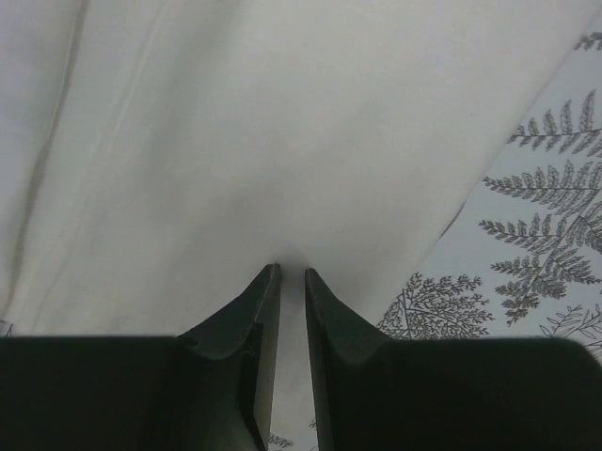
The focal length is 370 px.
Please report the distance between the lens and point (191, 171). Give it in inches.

Depth: 5.3 in.

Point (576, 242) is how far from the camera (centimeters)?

Maybe 14.7 cm.

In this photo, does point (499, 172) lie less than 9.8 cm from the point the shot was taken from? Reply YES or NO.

NO

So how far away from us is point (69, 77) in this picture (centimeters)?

Roughly 12.1 cm.

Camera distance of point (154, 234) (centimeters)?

The camera is 14.4 cm from point (154, 234).

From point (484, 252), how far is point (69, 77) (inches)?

Around 6.5 in.

